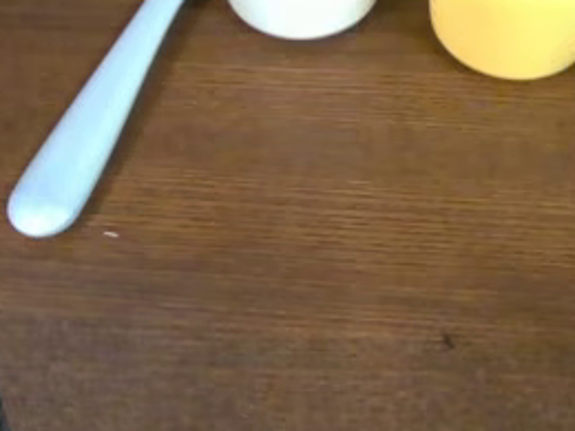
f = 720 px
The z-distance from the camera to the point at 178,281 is 21.4 centimetres.
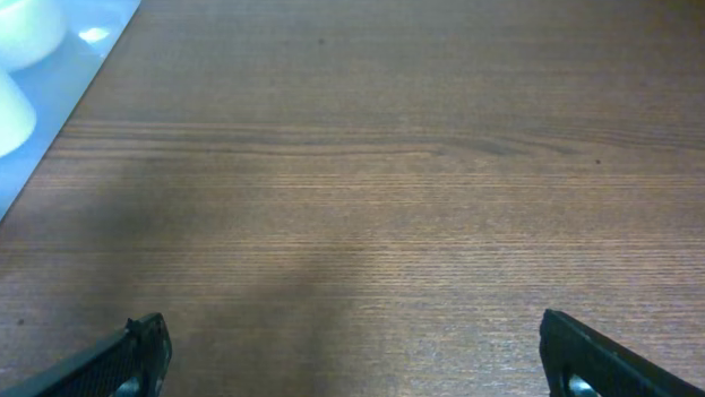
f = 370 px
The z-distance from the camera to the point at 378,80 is 29.8 centimetres.
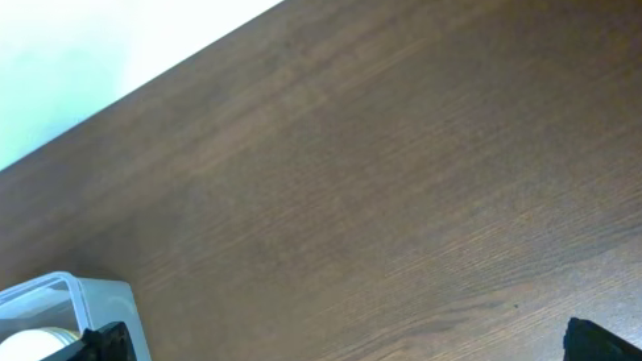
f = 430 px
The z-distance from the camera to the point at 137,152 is 53.7 centimetres.
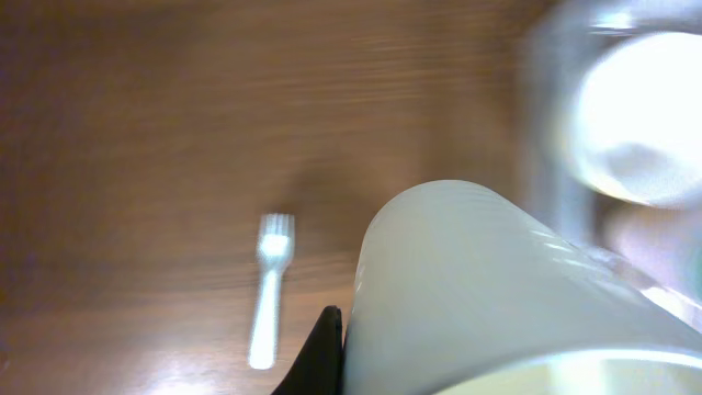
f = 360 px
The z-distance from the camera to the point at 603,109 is 25.8 centimetres.
